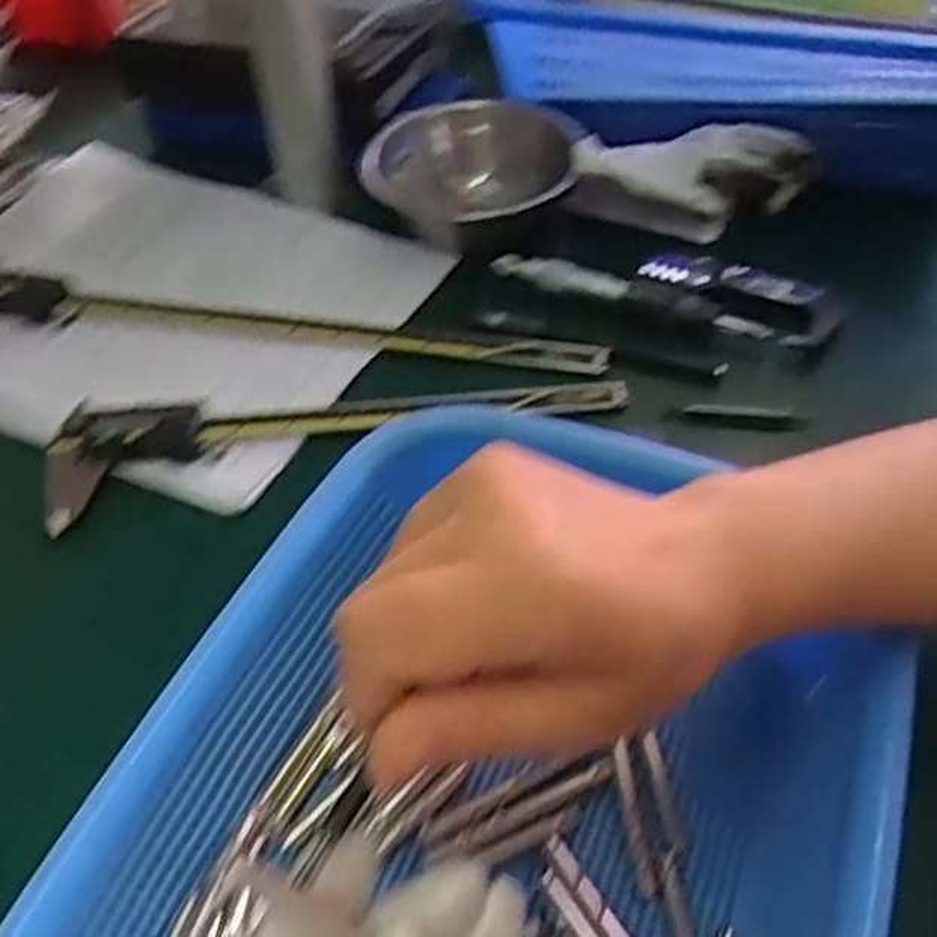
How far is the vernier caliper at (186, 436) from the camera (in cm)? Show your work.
Edges: (42, 511), (626, 382)
Actual span across the line of sight ~ 30.7 cm
Span in the image = sqrt((626 - 42)**2 + (511 - 382)**2) = 598 px
Focal length ~ 930 px
Depth = focal length * actual span / span in the image = 930 * 30.7 / 598 = 47.7 cm
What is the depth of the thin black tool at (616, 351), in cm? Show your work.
Edges: (469, 315), (725, 375)
Actual span across the line of sight ~ 14.7 cm
Span in the image = sqrt((725 - 469)**2 + (375 - 315)**2) = 263 px
Depth = focal length * actual span / span in the image = 930 * 14.7 / 263 = 52.0 cm
